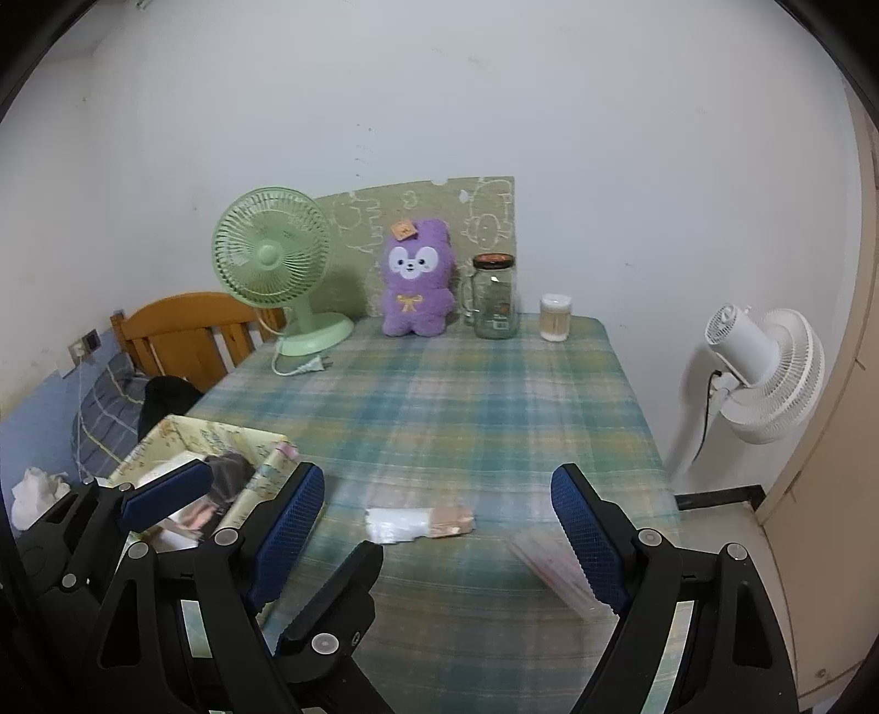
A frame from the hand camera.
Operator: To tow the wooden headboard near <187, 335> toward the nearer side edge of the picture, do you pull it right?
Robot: no
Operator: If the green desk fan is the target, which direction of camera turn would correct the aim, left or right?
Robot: left
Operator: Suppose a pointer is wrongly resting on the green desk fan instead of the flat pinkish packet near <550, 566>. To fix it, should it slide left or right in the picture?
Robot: right
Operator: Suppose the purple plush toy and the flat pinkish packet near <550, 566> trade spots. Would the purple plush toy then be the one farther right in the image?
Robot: yes
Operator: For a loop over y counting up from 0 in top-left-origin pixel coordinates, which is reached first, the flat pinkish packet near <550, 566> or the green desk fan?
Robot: the green desk fan
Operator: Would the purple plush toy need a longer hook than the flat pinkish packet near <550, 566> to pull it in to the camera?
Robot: yes
